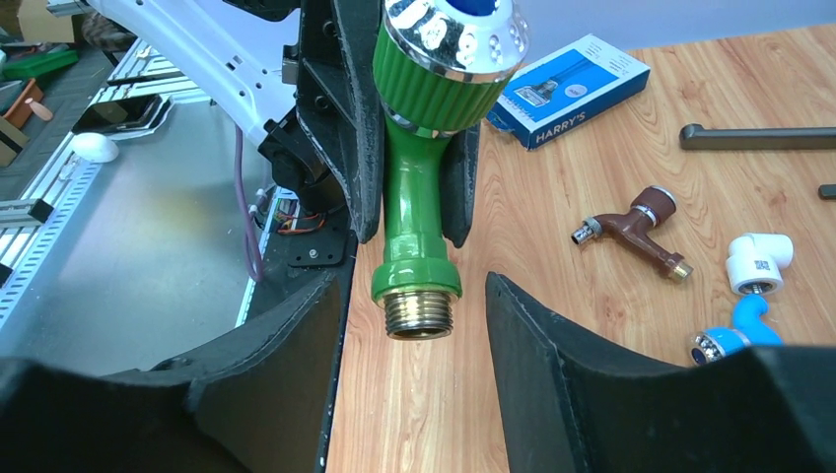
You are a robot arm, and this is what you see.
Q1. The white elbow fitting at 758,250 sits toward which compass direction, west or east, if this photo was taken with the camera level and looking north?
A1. East.

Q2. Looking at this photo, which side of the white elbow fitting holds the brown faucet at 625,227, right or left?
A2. Left.

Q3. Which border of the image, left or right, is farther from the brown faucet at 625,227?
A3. Left.

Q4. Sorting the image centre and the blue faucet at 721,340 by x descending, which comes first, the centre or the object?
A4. The object.

